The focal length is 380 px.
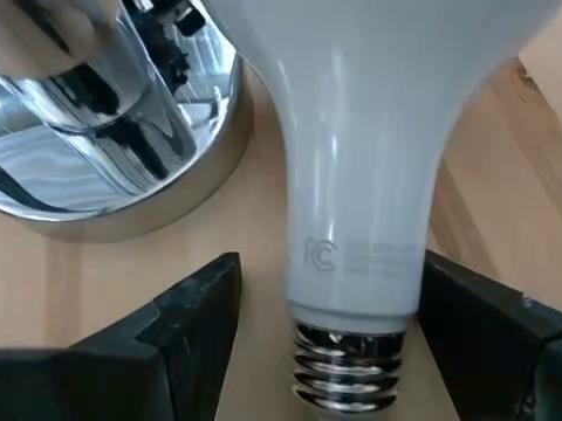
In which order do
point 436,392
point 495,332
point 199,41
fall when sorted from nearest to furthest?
point 495,332 → point 436,392 → point 199,41

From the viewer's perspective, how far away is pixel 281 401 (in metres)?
0.100

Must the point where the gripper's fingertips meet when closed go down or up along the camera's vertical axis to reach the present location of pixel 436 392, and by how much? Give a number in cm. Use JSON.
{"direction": "down", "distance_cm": 2.9}

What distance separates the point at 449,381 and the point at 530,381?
29 mm

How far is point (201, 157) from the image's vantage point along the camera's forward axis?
109mm

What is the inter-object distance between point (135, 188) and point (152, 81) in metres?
0.032

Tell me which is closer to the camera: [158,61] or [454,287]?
[454,287]

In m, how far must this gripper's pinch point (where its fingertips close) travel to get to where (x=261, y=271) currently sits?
0.019

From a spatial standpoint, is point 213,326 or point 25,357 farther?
point 213,326

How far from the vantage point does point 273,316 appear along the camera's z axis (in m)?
0.109

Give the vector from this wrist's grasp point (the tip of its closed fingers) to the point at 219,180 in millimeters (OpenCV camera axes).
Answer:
(-33, -28, 11)

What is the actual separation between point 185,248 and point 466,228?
0.277 feet

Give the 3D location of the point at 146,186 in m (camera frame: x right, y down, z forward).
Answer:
(-0.037, -0.007, 0.106)

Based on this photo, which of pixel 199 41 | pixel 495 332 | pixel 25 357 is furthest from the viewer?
pixel 199 41

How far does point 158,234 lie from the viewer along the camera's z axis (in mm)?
118

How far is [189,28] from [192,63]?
11 mm

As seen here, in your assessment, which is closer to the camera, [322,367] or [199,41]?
[322,367]

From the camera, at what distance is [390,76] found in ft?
0.249

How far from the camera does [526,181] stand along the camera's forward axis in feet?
0.386

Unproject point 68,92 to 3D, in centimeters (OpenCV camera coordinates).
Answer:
(-5.5, -3.0, 10.0)

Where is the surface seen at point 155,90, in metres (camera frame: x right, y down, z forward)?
(-0.037, -0.035, 0.113)

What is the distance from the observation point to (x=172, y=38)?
11.9cm

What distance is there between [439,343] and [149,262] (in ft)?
0.271

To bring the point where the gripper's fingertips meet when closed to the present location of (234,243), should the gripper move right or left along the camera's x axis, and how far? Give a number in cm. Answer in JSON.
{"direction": "left", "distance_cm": 2.7}

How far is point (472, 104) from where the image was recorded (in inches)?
5.10

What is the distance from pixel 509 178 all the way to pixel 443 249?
0.033m

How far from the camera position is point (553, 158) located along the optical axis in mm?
120
